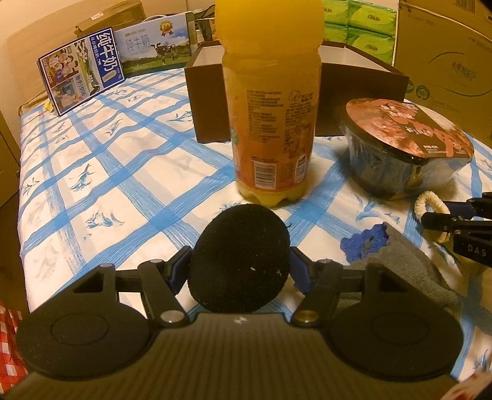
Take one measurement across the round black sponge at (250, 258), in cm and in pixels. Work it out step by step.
True size: about 5.8 cm
Edges: (191, 258), (289, 259)
Size in pixels = sqrt((289 - 191)^2 + (259 - 258)^2) = 98 px
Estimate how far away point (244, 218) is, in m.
0.147
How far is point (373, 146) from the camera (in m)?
0.187
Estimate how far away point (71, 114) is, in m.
0.529
